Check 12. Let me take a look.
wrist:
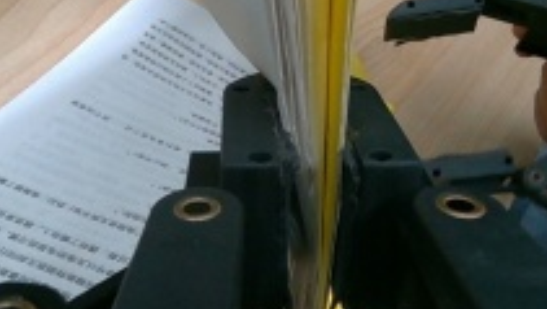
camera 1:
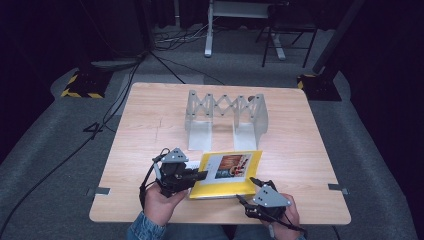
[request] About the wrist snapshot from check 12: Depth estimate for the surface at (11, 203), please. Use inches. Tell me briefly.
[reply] Looks like 8.6 inches.
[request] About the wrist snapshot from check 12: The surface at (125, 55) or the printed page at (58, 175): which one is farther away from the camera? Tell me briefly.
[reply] That would be the surface at (125, 55).
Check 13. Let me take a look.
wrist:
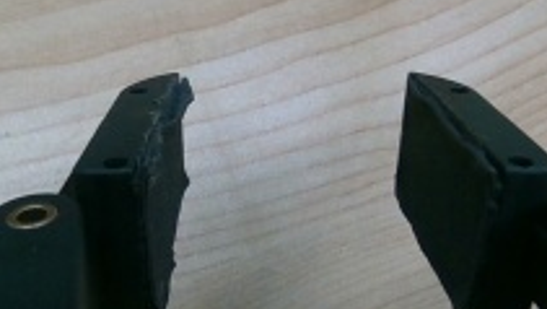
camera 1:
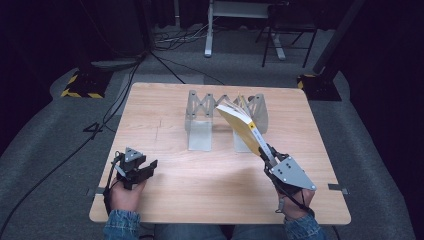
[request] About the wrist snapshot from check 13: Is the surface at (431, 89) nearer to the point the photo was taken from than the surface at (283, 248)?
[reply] yes
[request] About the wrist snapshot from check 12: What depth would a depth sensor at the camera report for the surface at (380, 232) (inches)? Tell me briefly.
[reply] Somewhere near 3.5 inches.
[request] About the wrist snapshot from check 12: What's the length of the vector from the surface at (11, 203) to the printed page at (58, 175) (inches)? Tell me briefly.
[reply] I get 0.8 inches.
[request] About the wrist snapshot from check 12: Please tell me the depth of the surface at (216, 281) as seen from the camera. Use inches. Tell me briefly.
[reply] 2.5 inches.
